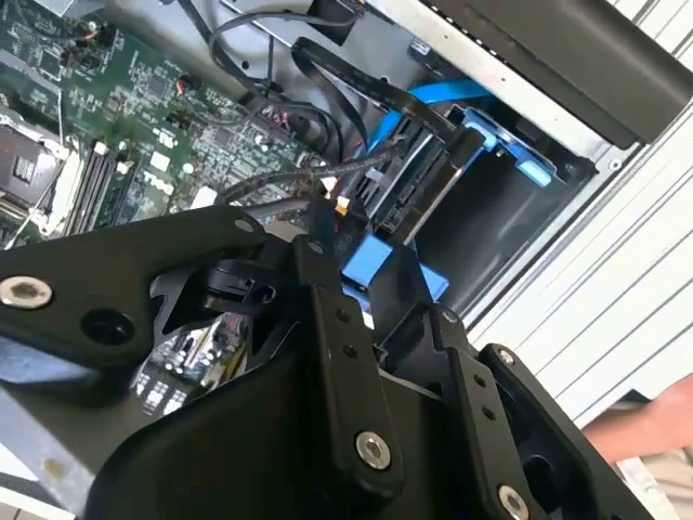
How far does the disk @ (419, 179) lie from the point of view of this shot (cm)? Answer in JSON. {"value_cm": 21.0}
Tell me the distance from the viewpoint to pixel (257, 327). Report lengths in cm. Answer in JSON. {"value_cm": 11.0}
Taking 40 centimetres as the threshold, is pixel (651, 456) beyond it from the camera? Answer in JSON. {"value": true}
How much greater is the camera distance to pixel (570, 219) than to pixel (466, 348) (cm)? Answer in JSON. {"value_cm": 7.8}
